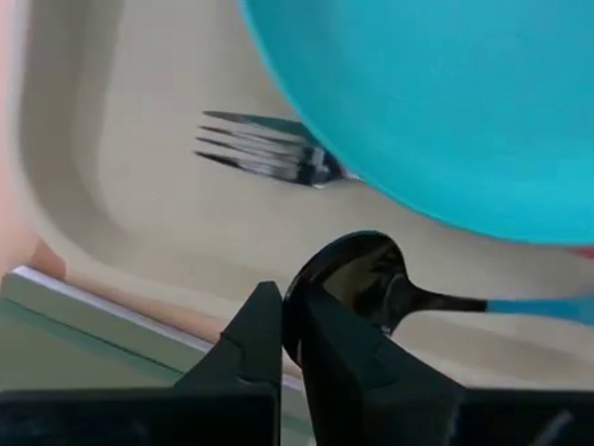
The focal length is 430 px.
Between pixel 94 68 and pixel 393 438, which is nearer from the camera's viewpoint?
pixel 393 438

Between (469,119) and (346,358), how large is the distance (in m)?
0.149

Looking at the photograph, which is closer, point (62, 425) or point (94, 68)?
point (62, 425)

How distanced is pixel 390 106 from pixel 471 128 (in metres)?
0.035

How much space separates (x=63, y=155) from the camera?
0.660 feet

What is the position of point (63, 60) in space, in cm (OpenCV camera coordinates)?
(-10.8, -7.5, 19.1)

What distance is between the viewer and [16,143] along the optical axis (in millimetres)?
201

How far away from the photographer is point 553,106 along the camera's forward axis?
183 millimetres

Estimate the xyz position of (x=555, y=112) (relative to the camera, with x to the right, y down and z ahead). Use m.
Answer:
(0.104, -0.044, 0.183)

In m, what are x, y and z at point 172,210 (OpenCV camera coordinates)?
(-0.060, -0.006, 0.204)

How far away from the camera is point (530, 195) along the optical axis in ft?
0.611

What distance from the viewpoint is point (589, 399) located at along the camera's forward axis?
3.7 cm

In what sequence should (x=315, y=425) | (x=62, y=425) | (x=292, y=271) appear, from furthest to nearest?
1. (x=292, y=271)
2. (x=315, y=425)
3. (x=62, y=425)

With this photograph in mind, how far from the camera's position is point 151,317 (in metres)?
0.218

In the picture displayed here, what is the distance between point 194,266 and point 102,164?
6.6cm

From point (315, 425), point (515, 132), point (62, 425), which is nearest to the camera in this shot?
point (62, 425)

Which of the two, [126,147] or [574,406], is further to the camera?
[126,147]

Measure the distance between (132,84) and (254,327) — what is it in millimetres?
157

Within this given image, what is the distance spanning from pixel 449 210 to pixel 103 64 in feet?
0.545

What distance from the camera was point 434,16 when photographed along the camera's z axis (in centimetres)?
17.7

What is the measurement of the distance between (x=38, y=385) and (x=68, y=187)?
116 millimetres

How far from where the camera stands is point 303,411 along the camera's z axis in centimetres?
22.7

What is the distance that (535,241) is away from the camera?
0.579 feet
